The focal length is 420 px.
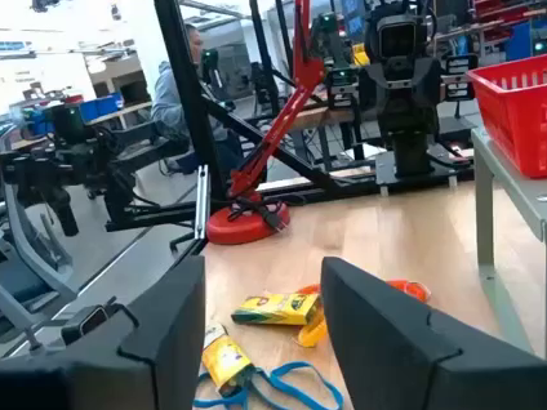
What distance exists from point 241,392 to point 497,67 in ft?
1.14

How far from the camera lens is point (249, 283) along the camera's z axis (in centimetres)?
55.0

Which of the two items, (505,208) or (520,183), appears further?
(505,208)

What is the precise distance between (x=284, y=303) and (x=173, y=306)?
14.79 inches

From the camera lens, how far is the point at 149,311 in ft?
0.23

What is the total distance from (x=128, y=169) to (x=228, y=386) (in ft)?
2.07

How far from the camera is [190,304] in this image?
0.08m

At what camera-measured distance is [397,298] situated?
0.274ft

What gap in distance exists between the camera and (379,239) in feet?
1.94

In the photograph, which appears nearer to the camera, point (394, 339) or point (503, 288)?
point (394, 339)

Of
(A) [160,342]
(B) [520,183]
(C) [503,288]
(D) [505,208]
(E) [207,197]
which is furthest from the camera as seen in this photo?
(E) [207,197]

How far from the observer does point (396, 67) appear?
0.57 m

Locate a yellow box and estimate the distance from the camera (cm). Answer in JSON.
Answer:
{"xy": [278, 311], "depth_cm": 43.3}

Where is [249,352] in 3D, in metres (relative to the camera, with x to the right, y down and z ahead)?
(-0.024, 0.145, 0.411)

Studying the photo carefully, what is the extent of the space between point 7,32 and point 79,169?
4.20 m

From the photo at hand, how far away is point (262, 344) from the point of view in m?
0.42

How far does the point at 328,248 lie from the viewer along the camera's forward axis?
59.8 centimetres

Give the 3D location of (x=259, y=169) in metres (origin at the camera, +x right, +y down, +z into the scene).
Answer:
(-0.025, -0.061, 0.728)
